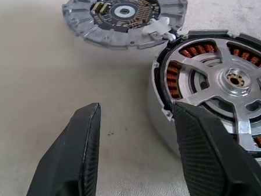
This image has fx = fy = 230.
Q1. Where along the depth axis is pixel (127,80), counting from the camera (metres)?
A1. 0.158

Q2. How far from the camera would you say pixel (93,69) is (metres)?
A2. 0.160

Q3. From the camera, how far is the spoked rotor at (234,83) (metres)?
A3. 0.135

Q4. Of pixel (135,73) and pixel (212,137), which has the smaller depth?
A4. pixel (212,137)

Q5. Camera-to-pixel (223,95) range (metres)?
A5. 0.127

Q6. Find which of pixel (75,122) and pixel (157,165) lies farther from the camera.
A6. pixel (157,165)

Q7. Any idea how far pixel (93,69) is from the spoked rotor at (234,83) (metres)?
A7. 0.089

